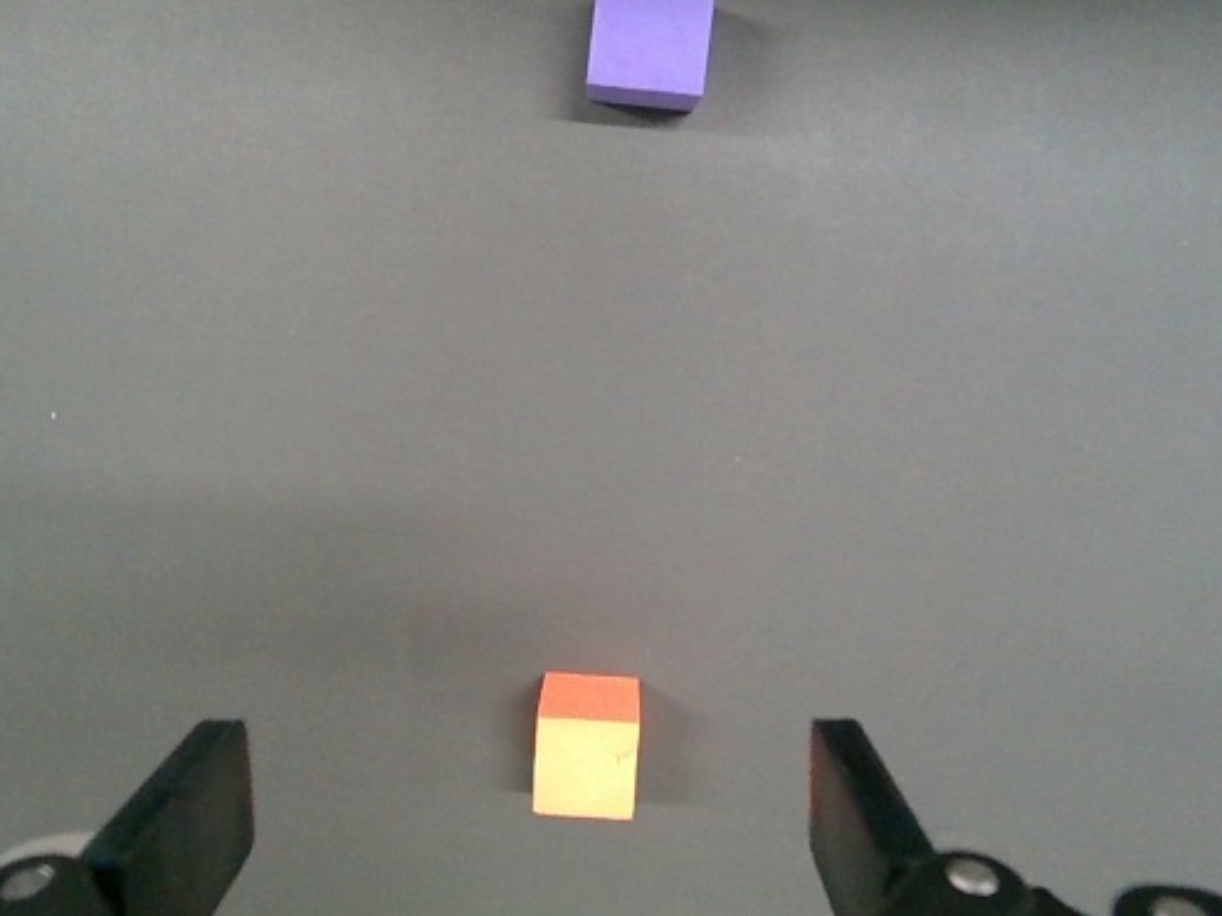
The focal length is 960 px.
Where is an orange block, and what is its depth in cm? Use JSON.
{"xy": [586, 722], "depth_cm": 55.8}
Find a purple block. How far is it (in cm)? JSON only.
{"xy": [652, 16], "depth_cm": 49.1}
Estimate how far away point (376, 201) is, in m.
0.570
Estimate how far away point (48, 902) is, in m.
0.102
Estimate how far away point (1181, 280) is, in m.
0.555
